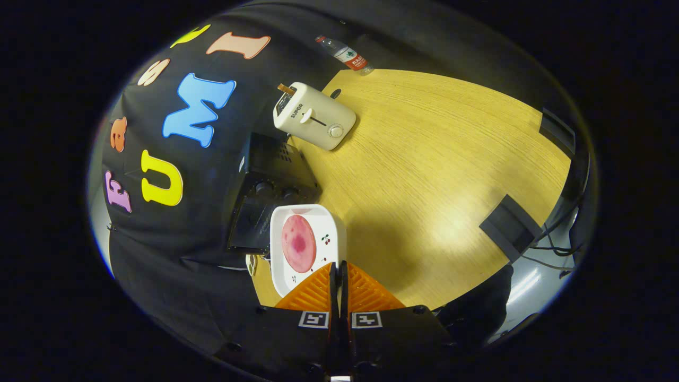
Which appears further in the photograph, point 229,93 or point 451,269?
point 229,93

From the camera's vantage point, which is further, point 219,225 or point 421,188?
point 219,225

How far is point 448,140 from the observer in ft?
0.772

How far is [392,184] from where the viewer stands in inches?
11.51

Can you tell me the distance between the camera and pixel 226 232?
35.0 centimetres

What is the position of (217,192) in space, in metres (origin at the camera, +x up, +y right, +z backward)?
(0.008, -0.611, -0.653)

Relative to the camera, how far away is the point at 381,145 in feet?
1.121

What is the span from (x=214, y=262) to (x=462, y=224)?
4.268 feet

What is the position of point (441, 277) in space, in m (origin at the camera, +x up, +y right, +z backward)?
(-0.128, 0.130, -0.174)

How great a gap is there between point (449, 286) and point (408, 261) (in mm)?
80

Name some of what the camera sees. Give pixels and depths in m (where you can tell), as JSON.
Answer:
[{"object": "cream slot toaster", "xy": [314, 115], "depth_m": 0.314}, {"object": "clear plastic bottle", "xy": [344, 53]}, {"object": "white rounded-square plate", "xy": [332, 225]}, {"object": "pale wood-grain table", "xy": [440, 158], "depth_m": 0.239}, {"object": "round pink slice", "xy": [298, 243]}, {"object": "black box-shaped toaster oven", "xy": [268, 193], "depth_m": 0.320}]

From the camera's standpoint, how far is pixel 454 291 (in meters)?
0.149

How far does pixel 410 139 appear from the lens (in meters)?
0.294

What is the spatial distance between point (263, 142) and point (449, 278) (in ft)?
1.694

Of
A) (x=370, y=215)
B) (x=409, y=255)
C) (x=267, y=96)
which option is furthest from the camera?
(x=267, y=96)

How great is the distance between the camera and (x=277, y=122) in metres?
0.316

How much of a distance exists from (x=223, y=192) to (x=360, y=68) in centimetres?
82.9

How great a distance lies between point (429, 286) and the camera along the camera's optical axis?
179 millimetres
